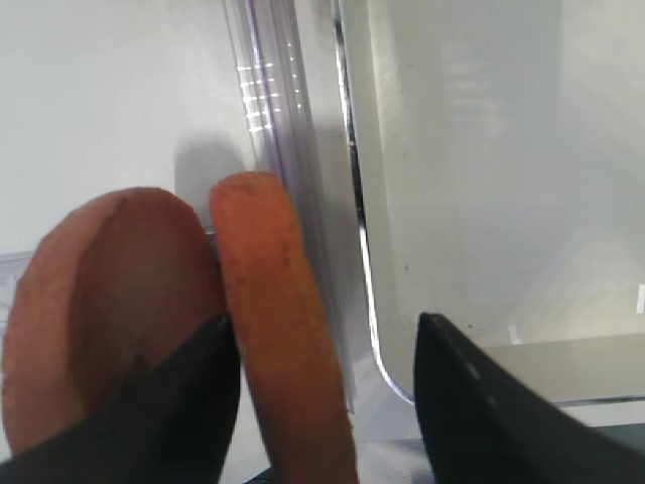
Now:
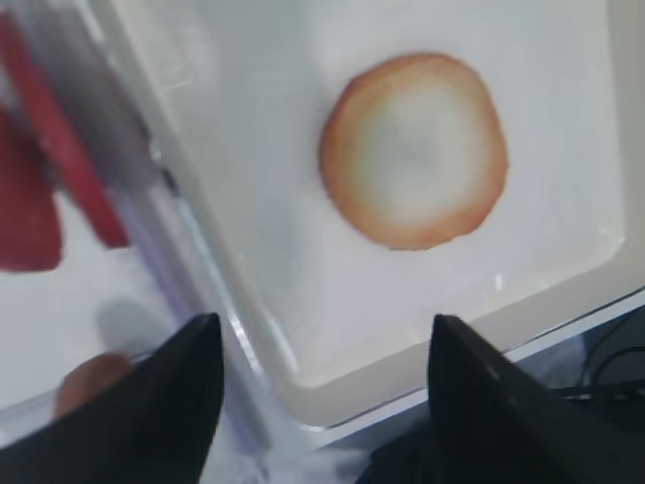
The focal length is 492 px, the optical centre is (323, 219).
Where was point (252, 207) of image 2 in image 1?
[430, 41]
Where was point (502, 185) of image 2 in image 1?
out of view
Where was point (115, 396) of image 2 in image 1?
on the gripper
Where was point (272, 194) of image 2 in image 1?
[467, 26]
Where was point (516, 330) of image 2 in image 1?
out of view
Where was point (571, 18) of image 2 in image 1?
out of view
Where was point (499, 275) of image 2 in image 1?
out of view
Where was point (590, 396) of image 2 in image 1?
out of view
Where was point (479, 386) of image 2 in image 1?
on the gripper
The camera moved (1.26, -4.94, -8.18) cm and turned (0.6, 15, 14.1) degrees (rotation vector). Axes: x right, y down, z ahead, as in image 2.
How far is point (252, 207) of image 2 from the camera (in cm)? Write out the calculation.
Same point in image 1: (430, 41)
Lens distortion: small
With the camera's turn undone = (430, 41) rotated by (-0.6, -15, -14.1) degrees = (256, 44)
Shift in y = 44 - 207 = -163 px
Pixels from centre = 44 - 219 = -175 px
Depth = (focal length × move down - pixels from centre × move ahead) / shift = (492 × (-4.94) - (-175) × (-8.18)) / (-163) = (-2430.48 - 1431.5) / (-163) = -3861.98 / (-163) = 23.7 cm
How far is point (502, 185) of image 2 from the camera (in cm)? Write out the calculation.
Same point in image 1: out of view, so can't triangulate
Depth ≈ 25.9 cm
